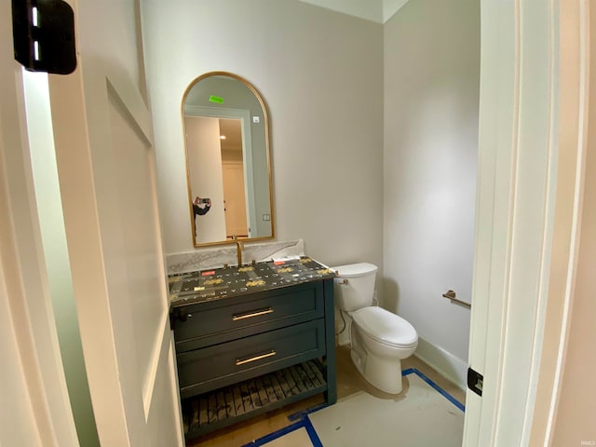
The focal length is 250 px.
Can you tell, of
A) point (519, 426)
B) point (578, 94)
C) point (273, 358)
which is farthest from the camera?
point (273, 358)

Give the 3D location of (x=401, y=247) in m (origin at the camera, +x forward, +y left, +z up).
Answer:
(2.03, -0.85, -0.19)

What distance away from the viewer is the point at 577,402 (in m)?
0.49

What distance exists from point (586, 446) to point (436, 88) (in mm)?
1788

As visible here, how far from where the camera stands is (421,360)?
6.29 ft

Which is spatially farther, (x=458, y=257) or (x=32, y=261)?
(x=458, y=257)

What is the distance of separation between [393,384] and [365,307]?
0.50 metres

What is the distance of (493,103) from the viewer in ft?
1.63

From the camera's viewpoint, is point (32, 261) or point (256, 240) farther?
point (256, 240)

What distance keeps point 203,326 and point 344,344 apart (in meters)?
1.34

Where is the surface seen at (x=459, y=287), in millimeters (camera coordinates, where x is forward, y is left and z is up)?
(1611, -1050, -415)

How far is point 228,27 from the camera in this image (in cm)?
158

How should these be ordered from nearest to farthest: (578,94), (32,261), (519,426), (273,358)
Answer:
(32,261)
(578,94)
(519,426)
(273,358)

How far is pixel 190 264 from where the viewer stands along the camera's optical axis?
161 cm

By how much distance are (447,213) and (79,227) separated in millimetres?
1849

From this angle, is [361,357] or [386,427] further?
[361,357]

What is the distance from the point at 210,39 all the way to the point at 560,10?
171 cm

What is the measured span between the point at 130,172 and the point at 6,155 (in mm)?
366

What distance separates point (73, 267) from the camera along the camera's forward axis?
31 cm

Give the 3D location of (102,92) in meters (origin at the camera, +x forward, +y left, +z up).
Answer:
(0.36, 0.29, 0.19)

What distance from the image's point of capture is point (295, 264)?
170cm

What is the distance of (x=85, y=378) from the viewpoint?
18.2 inches

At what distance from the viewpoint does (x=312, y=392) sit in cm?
150
